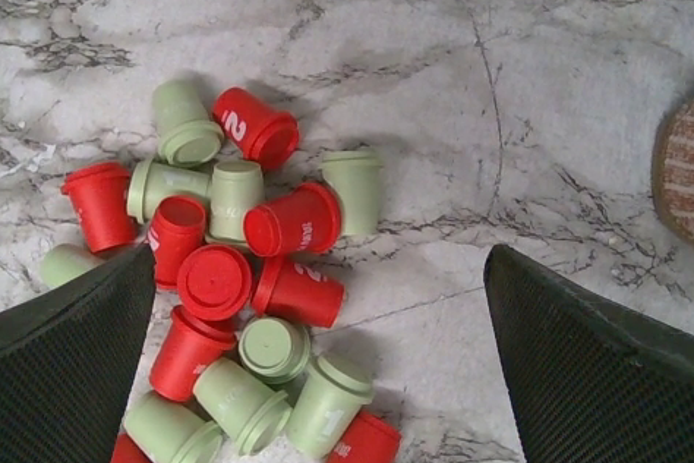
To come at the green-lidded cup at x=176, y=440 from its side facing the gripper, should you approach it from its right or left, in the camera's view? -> Right
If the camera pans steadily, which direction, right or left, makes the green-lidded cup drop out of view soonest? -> Right
